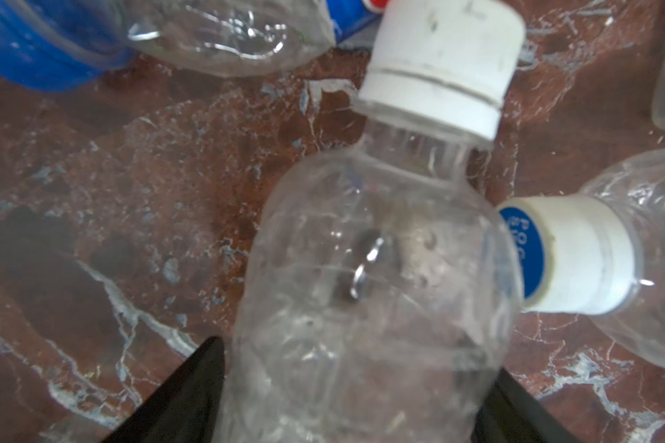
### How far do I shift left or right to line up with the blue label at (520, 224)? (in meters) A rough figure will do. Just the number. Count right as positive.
+0.05

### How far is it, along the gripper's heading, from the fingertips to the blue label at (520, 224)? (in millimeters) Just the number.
6

